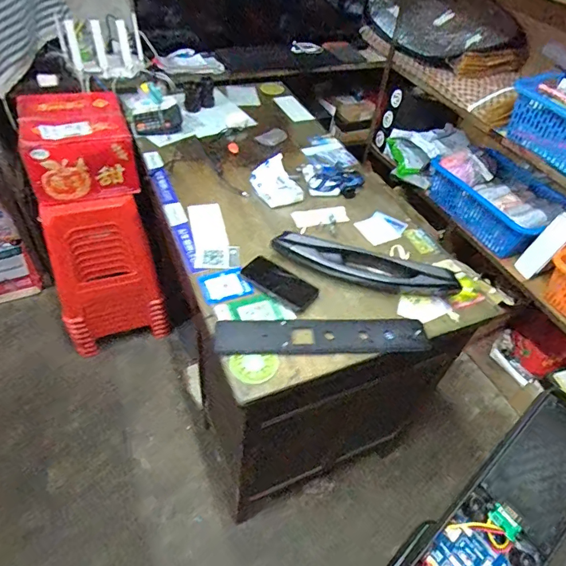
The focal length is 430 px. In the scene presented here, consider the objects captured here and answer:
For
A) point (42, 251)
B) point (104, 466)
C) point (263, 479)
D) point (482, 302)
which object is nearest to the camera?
point (482, 302)

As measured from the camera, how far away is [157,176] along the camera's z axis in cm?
123.2

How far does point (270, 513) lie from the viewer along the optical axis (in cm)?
138.7

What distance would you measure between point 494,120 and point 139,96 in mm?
1300

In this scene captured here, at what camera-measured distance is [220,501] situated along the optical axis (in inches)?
53.90

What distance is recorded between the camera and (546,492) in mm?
334

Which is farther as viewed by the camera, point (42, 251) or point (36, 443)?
point (42, 251)

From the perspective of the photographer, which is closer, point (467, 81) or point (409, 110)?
point (467, 81)

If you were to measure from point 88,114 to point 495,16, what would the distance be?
1697 millimetres

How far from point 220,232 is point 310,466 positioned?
0.73 meters

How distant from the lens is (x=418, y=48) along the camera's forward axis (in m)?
1.97

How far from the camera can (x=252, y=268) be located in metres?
0.95

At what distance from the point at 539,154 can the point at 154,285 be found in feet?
4.79

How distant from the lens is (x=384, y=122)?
7.315 ft

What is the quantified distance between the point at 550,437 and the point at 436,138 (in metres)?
1.99

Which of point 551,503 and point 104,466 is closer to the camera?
point 551,503

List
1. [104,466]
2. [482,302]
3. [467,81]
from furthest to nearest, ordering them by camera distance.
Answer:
1. [467,81]
2. [104,466]
3. [482,302]

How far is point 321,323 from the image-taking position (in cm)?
85.7

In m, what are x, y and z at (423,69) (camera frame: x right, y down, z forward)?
(0.612, -0.929, 1.861)

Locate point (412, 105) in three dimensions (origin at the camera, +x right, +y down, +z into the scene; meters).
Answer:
(0.618, -0.848, 2.045)

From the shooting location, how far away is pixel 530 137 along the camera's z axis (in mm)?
1458

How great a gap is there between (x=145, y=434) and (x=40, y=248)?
41.31 inches

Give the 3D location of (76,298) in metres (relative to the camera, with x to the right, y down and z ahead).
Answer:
(-0.773, 0.059, 1.600)
